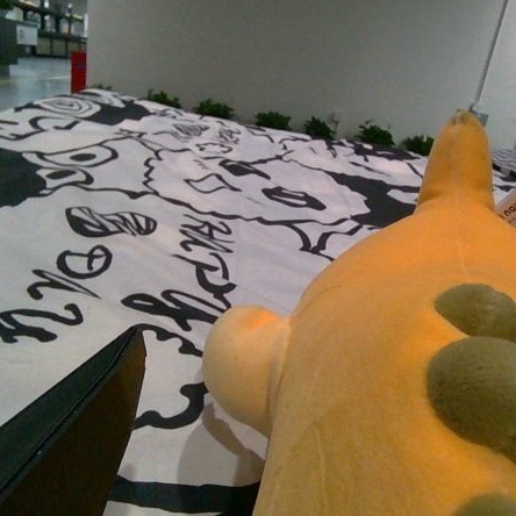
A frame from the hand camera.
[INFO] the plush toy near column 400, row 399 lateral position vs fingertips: 1.1 centimetres right
